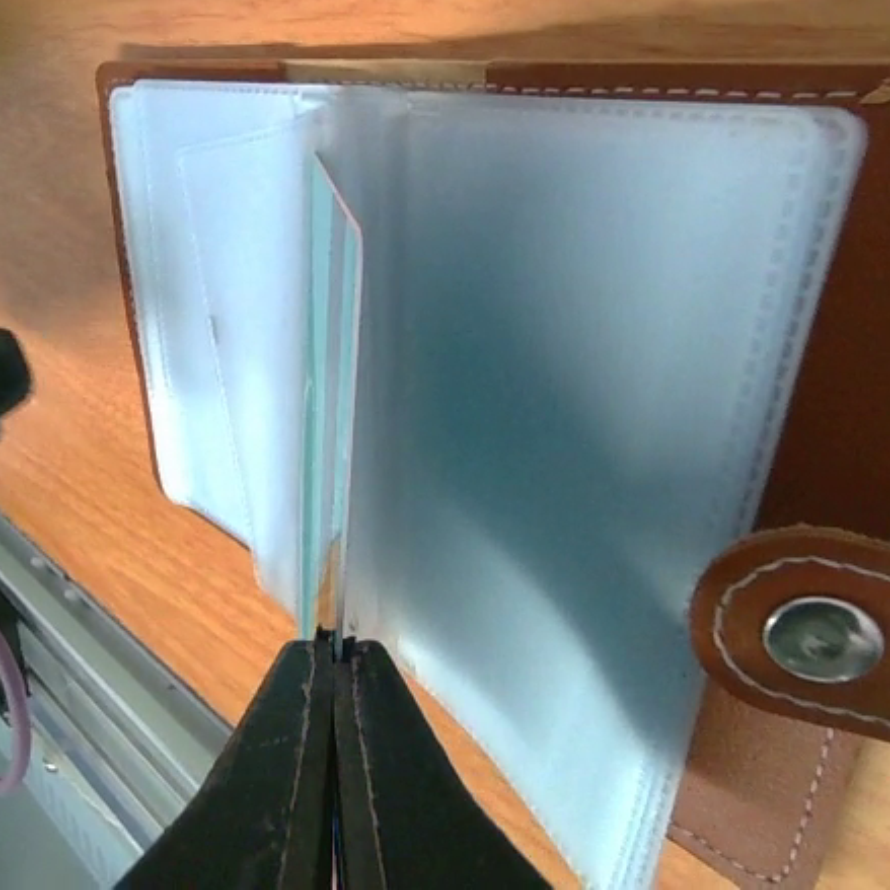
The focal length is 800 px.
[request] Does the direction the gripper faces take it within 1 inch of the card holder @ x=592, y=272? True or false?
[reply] false
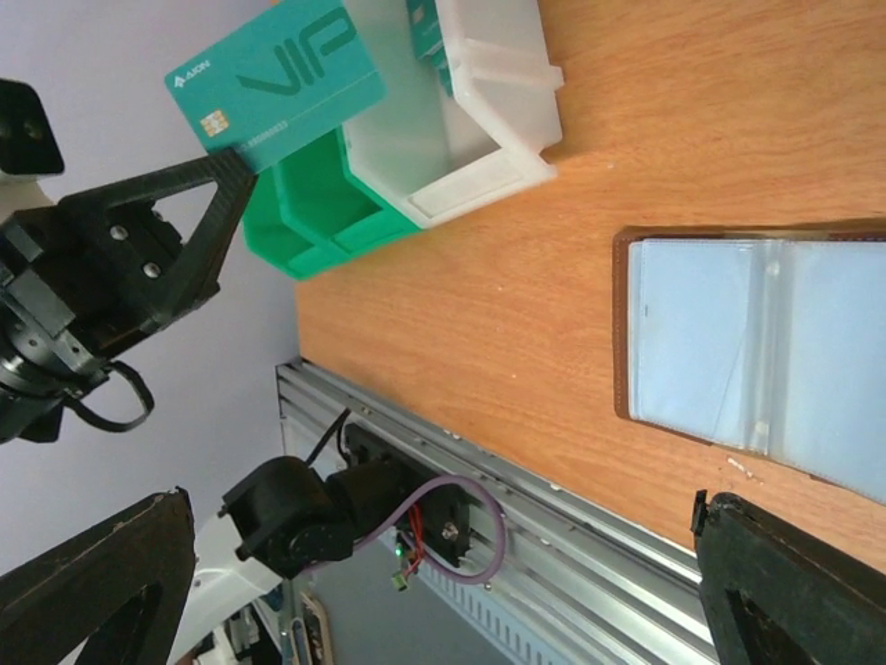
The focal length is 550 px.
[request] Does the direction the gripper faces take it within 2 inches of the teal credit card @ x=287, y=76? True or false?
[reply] false
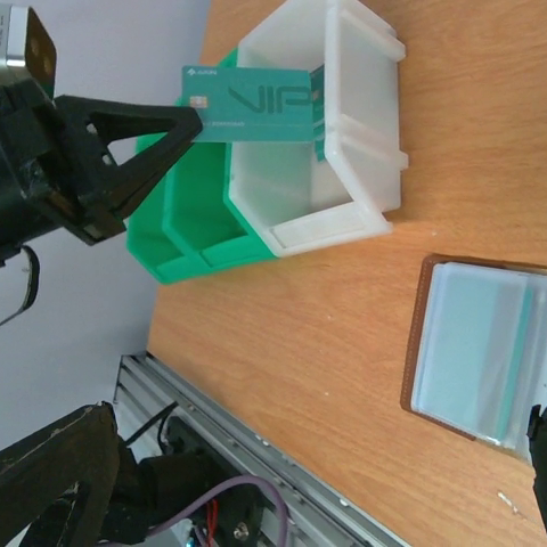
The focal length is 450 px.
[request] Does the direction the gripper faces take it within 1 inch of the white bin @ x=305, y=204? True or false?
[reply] false
